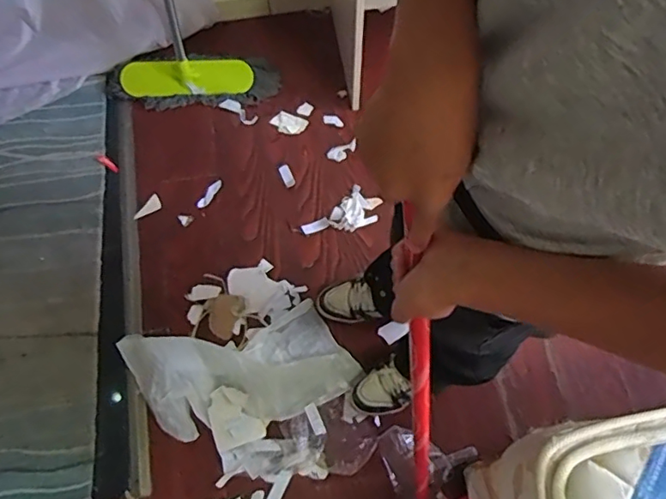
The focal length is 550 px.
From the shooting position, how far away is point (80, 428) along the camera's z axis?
4.025ft

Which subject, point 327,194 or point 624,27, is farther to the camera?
point 327,194

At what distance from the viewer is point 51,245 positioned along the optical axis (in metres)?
1.376

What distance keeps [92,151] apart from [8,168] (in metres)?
0.223

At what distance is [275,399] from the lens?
4.035 ft

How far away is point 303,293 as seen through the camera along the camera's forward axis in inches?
52.63

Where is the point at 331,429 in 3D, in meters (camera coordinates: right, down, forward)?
(-0.003, 0.401, 1.219)

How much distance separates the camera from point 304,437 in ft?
3.956

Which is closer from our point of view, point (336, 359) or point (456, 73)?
point (456, 73)

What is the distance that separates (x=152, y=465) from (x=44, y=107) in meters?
1.029

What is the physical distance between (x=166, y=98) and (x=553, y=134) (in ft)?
4.664

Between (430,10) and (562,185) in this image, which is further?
(430,10)

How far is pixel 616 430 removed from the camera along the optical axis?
0.712 metres

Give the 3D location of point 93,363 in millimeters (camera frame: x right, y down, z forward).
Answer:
(-561, 267, 1284)

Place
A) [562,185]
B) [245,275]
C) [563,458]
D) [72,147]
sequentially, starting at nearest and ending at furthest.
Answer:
[562,185]
[563,458]
[245,275]
[72,147]

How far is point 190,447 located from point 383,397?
0.438 m

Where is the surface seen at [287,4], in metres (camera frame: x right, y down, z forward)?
(-0.137, -0.744, 1.660)

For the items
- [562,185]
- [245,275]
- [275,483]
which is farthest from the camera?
[245,275]

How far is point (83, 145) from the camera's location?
1.504 metres

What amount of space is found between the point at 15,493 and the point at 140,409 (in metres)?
0.300

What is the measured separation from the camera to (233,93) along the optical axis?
60.93 inches

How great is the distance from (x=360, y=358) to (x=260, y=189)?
1.692 feet

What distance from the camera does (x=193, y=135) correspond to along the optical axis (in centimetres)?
151.0
